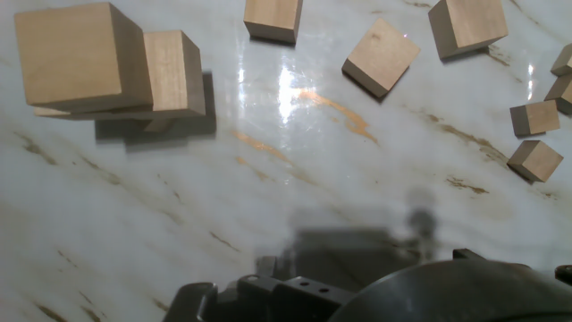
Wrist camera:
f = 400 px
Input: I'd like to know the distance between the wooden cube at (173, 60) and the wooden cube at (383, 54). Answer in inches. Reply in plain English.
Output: About 7.4 inches, straight-line.
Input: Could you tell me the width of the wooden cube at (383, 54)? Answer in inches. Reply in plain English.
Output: I'd estimate 1.9 inches.
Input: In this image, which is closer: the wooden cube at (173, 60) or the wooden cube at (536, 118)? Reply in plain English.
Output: the wooden cube at (173, 60)
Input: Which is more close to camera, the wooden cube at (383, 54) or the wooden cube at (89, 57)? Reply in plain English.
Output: Looks like the wooden cube at (89, 57).
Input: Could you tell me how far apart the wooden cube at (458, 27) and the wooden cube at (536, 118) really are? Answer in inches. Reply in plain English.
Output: ~4.7 inches
